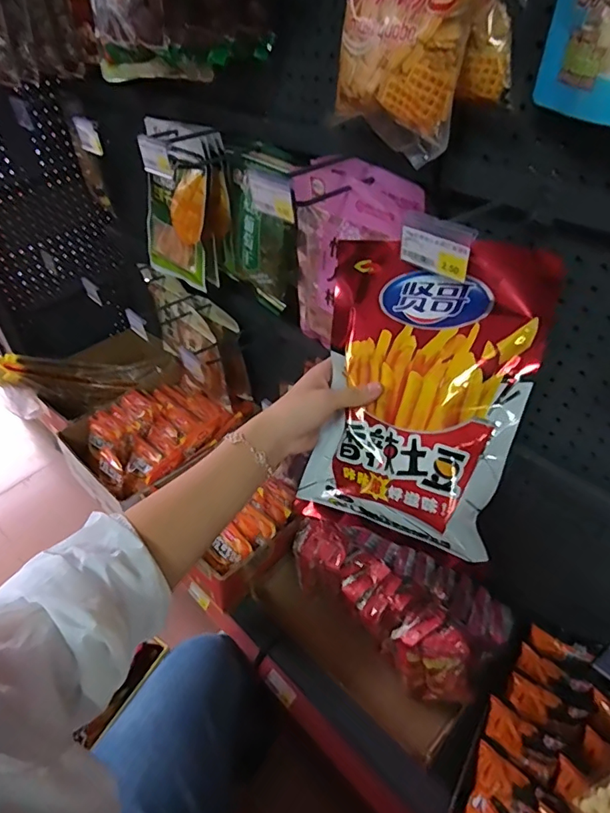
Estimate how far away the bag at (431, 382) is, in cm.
43.5
